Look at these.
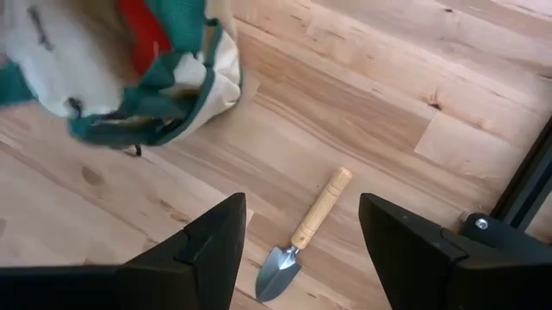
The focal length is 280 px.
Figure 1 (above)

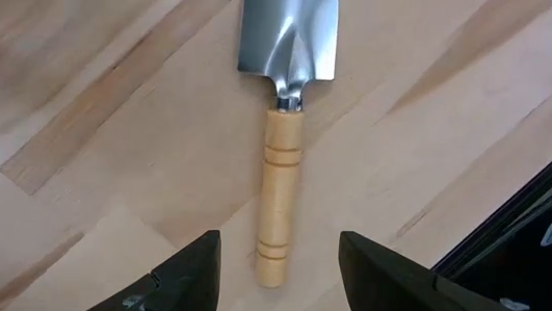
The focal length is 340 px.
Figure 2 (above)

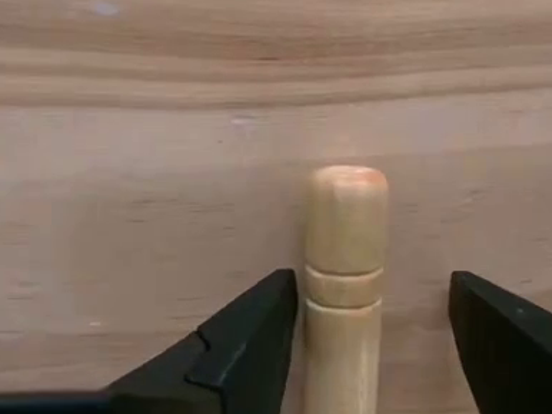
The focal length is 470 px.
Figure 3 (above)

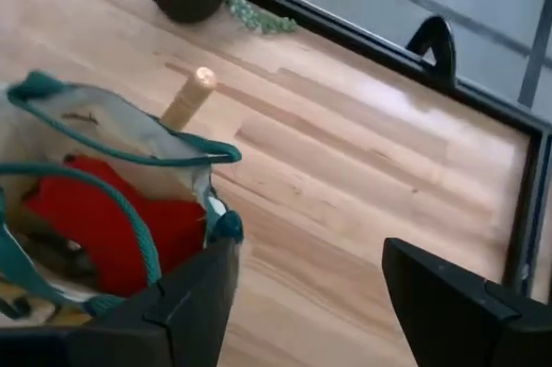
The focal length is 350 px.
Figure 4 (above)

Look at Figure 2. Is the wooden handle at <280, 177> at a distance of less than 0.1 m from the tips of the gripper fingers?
Yes
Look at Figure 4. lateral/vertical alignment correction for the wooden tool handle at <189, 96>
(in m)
0.070 m left and 0.035 m up should do it.
